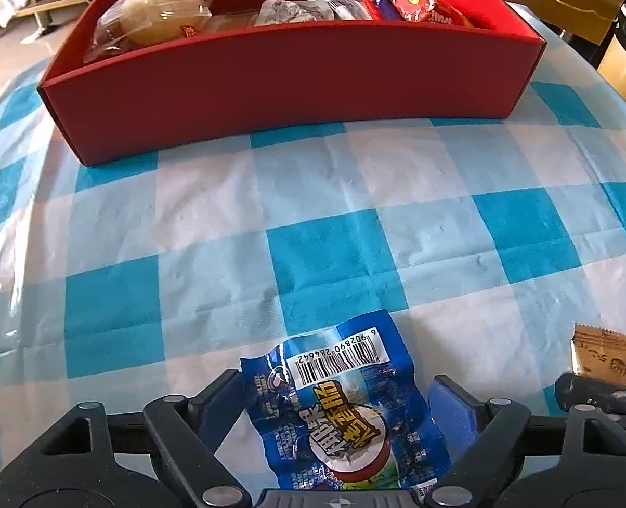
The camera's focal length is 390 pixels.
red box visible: yes
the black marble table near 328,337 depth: not in view
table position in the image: 341,212
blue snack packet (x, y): 346,409
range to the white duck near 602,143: no white duck in view
